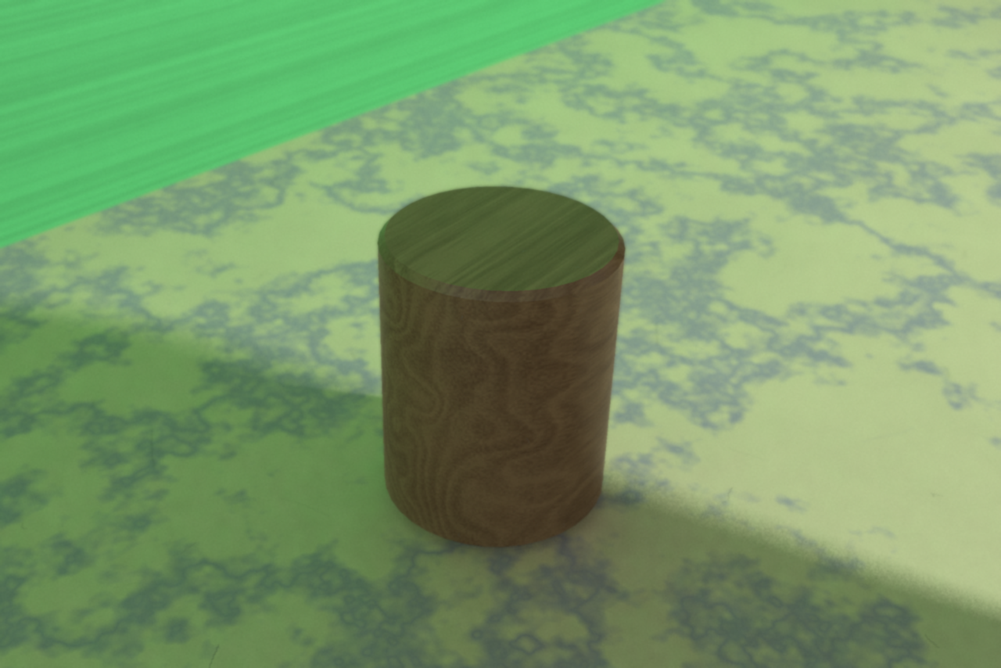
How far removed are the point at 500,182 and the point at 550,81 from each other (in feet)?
0.354

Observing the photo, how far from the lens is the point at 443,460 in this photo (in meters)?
0.218

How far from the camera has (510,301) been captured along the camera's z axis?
7.75 inches

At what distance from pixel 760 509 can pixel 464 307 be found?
3.41 inches

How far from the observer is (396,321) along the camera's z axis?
21.0 cm

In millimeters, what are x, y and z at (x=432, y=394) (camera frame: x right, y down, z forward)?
(-13, 11, 211)

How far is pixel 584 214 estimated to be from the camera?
0.737 ft

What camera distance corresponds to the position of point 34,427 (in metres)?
0.258

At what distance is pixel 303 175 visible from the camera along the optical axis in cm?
38.4

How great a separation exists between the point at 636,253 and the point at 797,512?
0.121 metres

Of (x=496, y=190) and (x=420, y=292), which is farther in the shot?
(x=496, y=190)

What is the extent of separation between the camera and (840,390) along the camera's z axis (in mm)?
281

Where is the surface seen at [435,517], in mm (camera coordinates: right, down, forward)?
(-13, 37, 227)

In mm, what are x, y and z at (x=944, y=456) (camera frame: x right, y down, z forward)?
(103, 28, 259)

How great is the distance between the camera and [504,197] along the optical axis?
23.1 centimetres

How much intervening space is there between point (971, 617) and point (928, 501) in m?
0.035

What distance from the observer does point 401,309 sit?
0.207 metres

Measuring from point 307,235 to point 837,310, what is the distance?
15.9cm

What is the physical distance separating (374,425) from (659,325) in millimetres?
88
